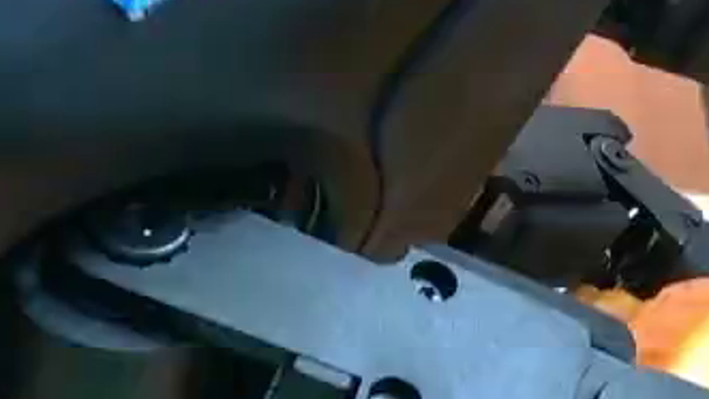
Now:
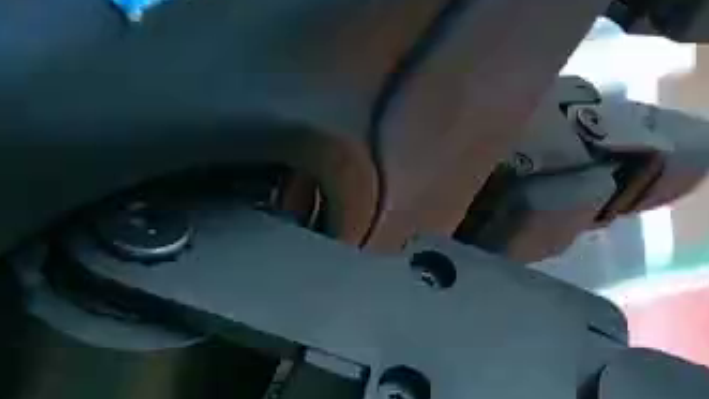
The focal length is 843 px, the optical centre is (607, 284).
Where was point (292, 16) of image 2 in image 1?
on the gripper
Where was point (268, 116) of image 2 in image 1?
on the gripper
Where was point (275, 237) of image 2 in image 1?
on the gripper
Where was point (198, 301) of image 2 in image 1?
on the gripper
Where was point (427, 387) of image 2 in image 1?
on the gripper
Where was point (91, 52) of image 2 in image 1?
on the gripper
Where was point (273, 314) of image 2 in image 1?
on the gripper
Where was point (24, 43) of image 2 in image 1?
on the gripper
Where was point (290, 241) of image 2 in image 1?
on the gripper
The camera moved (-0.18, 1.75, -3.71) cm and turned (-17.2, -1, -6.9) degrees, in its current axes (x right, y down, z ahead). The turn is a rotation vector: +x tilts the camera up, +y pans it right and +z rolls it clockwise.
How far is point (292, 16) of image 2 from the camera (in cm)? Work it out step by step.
Same point in image 1: it moves with the camera, so can't triangulate
Depth by eye ≈ 5.7 cm
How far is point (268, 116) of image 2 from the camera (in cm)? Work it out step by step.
Same point in image 1: it moves with the camera, so can't triangulate
Depth by eye ≈ 6.0 cm
